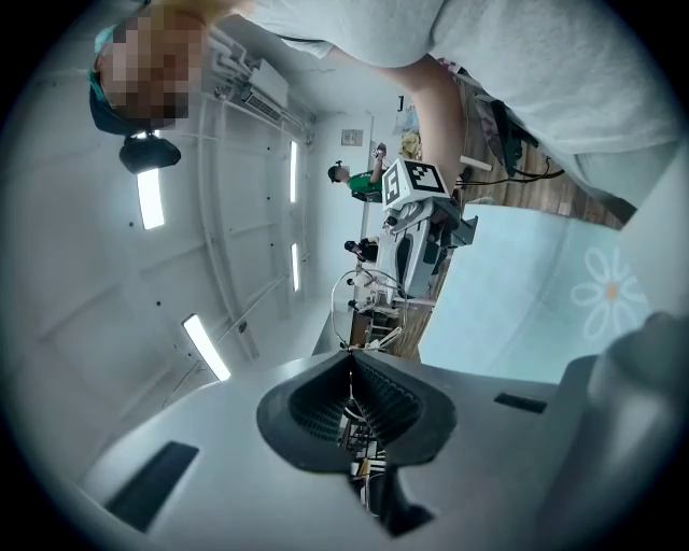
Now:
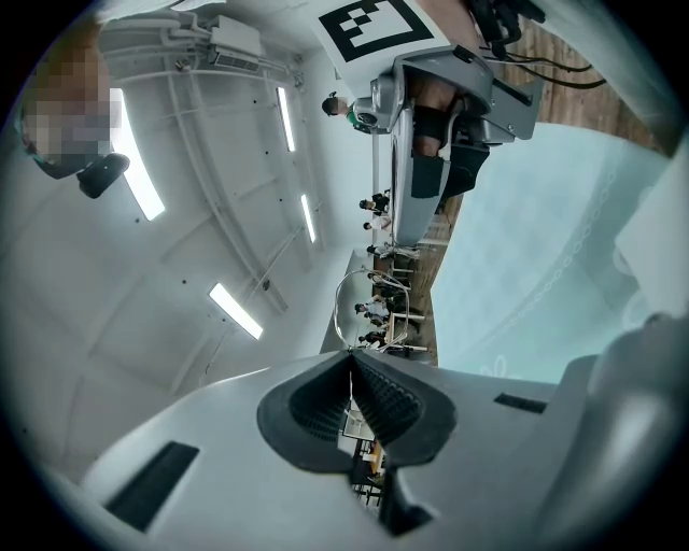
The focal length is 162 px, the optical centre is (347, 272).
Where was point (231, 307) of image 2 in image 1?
[203, 342]
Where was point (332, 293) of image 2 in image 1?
[307, 345]
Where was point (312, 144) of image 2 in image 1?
[310, 200]
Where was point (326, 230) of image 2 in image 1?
[309, 282]
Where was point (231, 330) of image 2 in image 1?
[197, 368]
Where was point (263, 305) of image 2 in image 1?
[234, 347]
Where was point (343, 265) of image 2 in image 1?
[322, 319]
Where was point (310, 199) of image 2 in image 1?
[299, 249]
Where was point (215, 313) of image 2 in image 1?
[183, 345]
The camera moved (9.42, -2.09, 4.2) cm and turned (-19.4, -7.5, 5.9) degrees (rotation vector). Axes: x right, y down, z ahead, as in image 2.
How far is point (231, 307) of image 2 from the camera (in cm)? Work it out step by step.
Match in image 1: (203, 342)
Lens distortion: too large to triangulate
Depth ~ 178.8 cm
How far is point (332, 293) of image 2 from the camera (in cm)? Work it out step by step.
Match in image 1: (307, 345)
Lens distortion: small
Without the rotation = (307, 345) rotated by (19.4, 7.5, -5.9) degrees = (336, 287)
Disparity in y = 287 - 293 = -6 px, too small to triangulate
Depth ~ 447.0 cm
